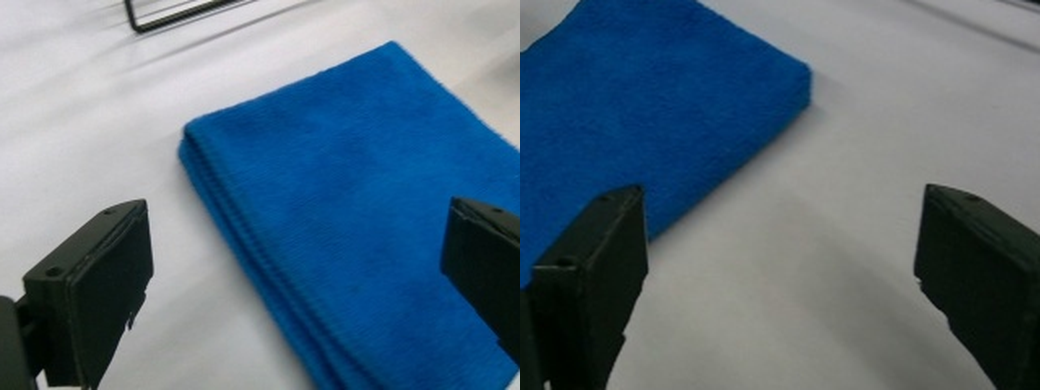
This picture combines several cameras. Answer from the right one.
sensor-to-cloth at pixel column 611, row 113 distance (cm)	18.9
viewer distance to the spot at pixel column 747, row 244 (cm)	15.6
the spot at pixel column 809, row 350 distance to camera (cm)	13.4
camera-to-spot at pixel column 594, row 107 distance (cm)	19.3
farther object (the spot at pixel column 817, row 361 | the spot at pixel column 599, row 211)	spot at pixel column 817, row 361
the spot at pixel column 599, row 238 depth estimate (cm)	7.2
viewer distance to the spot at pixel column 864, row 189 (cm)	16.1
